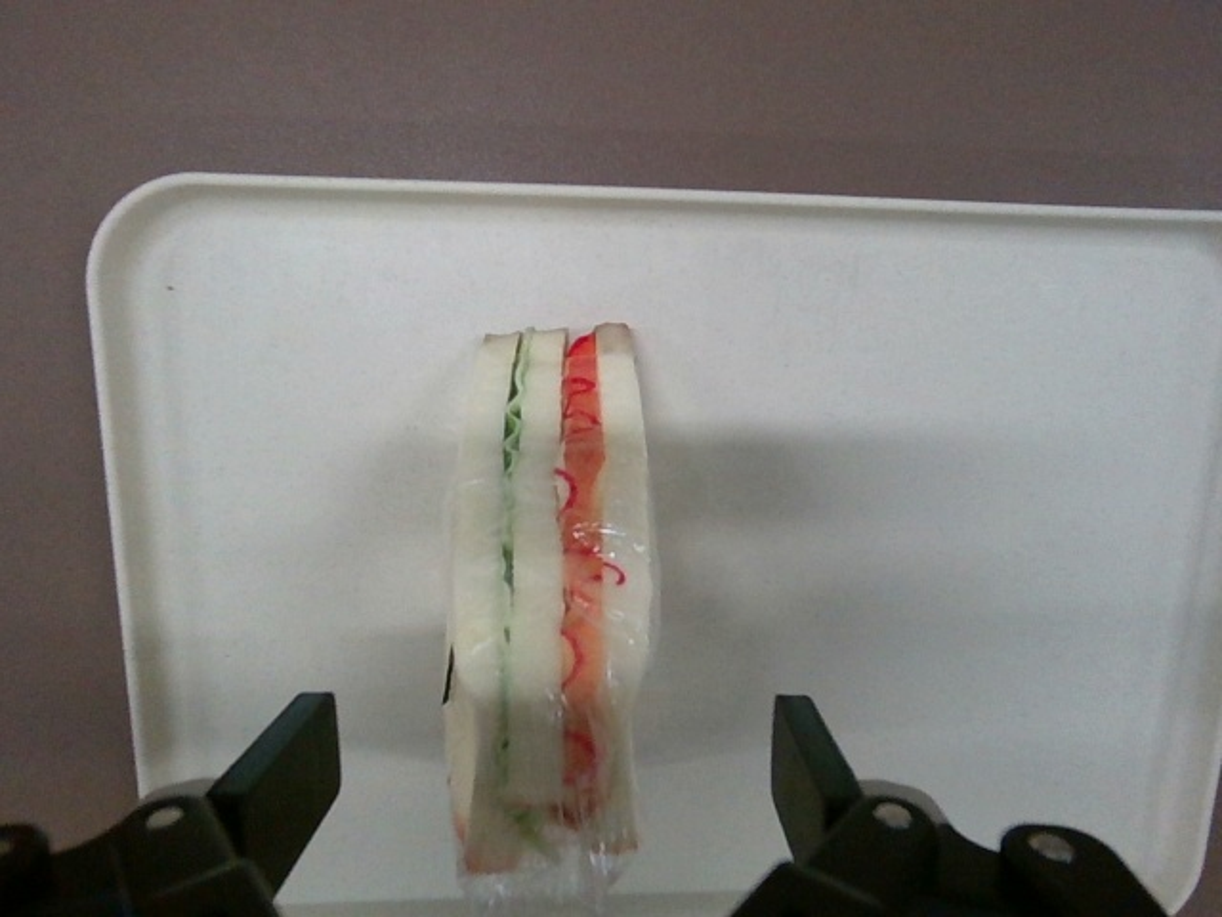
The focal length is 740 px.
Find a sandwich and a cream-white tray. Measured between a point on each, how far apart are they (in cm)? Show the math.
Sandwich: pixel (550, 602), depth ≈ 17.0 cm
Cream-white tray: pixel (917, 383), depth ≈ 24.3 cm
Offset across the image ≈ 12.9 cm
Depth offset = 24.3 - 17.0 = 7.3 cm
Total distance = √(offset across the image² + depth offset²) = √(12.9² + 7.3²) = 14.8 cm
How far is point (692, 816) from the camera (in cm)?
26.6
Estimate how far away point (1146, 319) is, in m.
0.244
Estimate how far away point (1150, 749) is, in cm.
27.4
